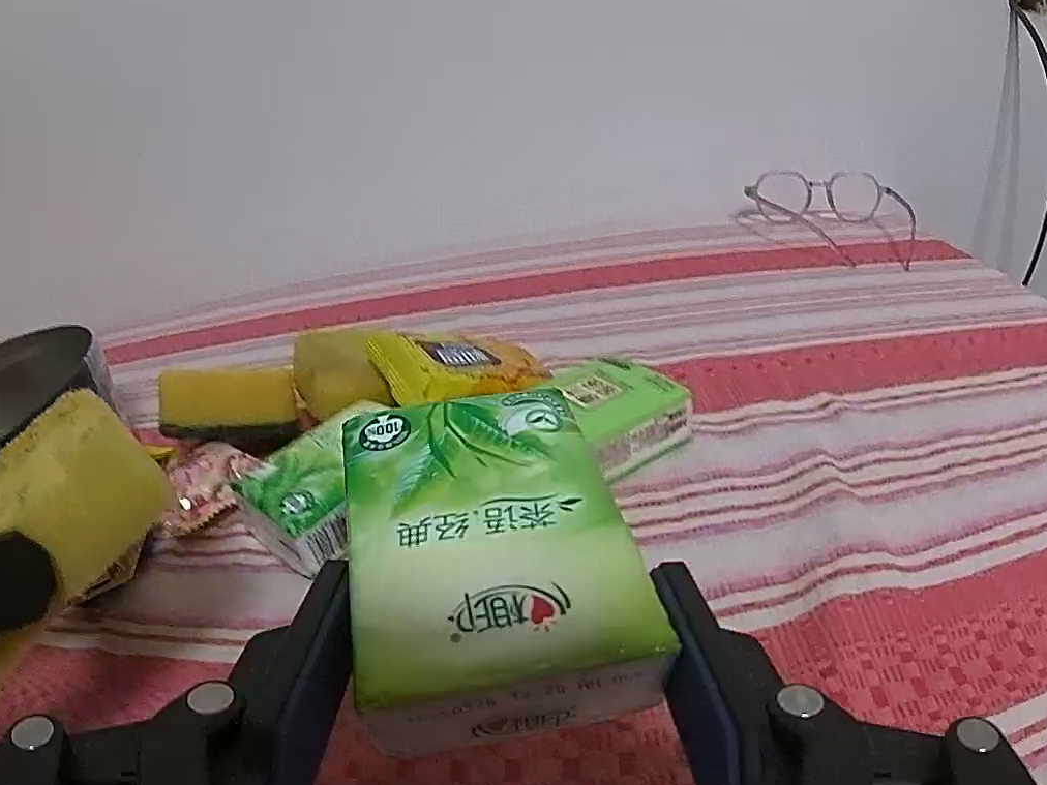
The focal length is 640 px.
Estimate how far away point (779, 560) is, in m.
0.191
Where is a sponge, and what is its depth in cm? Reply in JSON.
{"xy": [243, 404], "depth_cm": 27.4}
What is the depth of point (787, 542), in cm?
19.7
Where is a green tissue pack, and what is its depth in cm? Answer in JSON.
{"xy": [502, 592], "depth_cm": 10.7}
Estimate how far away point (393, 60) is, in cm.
47.8
